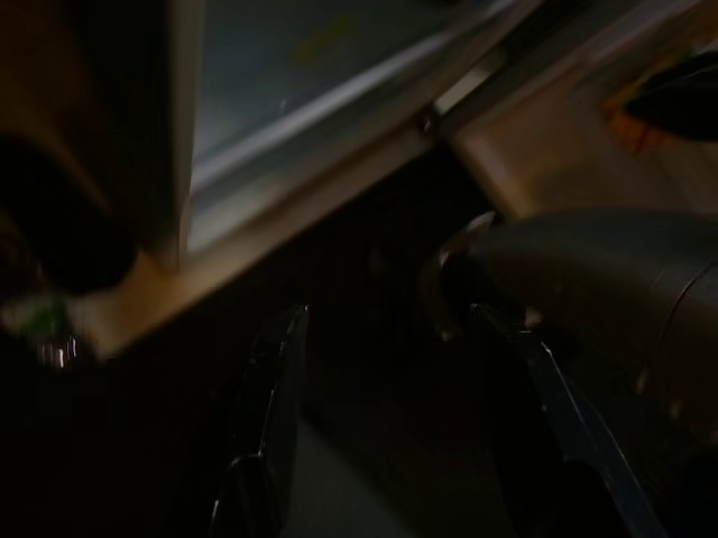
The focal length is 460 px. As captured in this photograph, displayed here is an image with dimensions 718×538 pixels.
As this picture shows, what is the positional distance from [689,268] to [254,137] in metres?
0.335

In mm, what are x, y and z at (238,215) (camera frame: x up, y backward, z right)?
(70, -622, -169)

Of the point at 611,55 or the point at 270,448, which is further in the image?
the point at 611,55

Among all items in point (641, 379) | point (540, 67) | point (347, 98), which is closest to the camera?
point (641, 379)

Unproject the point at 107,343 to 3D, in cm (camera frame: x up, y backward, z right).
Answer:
(-10.2, -61.2, -34.3)

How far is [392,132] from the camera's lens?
79.1 centimetres

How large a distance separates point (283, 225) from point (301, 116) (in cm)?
30.1

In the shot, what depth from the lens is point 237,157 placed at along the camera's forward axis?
392mm

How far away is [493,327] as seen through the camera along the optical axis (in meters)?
0.096

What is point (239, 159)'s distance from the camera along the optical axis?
0.393 meters

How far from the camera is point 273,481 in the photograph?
70mm

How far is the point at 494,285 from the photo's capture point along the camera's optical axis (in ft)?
1.206

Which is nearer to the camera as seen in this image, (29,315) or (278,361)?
(278,361)

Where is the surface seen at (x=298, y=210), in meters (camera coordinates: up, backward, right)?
(0.091, -0.724, -0.101)

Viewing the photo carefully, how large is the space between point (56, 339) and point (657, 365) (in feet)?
2.025

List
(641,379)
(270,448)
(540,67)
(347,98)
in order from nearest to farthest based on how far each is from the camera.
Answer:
(270,448)
(641,379)
(347,98)
(540,67)

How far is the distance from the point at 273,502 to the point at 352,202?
70.2 cm

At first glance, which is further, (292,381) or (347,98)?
(347,98)

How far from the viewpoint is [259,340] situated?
90mm

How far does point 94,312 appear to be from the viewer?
2.002 feet

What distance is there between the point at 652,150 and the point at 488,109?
236mm

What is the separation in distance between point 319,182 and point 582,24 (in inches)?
16.36

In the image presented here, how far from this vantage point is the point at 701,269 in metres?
0.200
